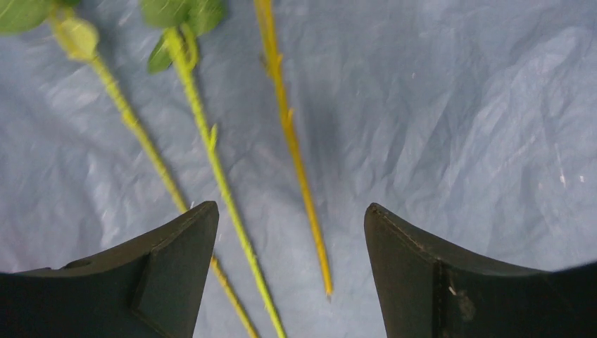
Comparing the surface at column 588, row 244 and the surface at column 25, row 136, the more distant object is the surface at column 25, row 136.
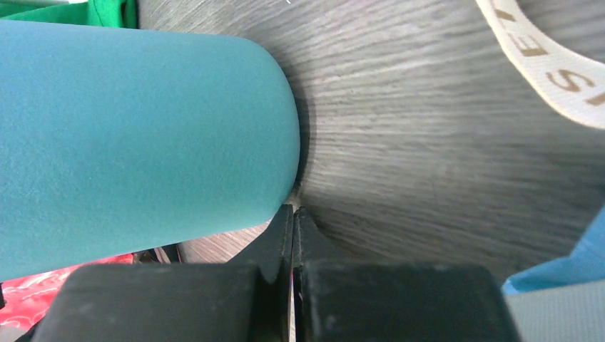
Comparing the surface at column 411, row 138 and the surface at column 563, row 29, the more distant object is the surface at column 411, row 138.
